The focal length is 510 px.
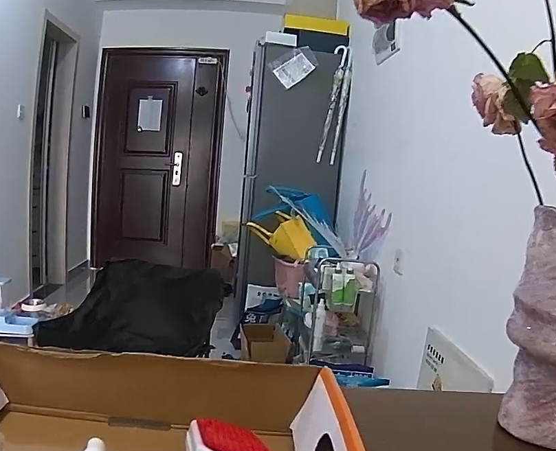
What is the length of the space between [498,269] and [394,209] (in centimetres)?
87.2

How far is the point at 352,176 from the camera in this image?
2727 millimetres

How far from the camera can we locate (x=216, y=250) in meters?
4.484

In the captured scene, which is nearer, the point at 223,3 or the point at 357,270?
the point at 357,270

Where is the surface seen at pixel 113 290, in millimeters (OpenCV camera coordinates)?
(-569, 213, 1705)

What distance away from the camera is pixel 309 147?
9.905 ft

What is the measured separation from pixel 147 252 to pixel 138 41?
201.5 centimetres

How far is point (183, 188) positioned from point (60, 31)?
1840 millimetres

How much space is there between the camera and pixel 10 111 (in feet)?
9.100

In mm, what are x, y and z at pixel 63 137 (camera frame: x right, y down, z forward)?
(-1675, -770, 3815)

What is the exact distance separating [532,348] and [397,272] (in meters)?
1.411

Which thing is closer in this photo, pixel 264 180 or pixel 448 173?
pixel 448 173

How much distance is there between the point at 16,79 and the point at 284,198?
1843mm

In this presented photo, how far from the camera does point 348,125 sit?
2.906 m

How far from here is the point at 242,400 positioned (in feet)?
1.405

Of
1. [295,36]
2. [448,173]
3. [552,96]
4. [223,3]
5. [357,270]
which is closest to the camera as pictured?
[552,96]

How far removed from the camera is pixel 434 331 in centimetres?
142.7

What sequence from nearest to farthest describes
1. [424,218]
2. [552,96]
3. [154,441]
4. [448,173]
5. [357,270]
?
1. [552,96]
2. [154,441]
3. [448,173]
4. [424,218]
5. [357,270]

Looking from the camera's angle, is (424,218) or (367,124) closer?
(424,218)

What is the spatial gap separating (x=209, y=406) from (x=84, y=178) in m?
4.270

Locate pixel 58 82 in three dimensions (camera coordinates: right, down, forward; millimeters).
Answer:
(-1727, -1249, 3798)

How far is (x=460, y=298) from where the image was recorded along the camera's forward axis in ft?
4.331

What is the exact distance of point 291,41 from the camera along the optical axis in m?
2.943
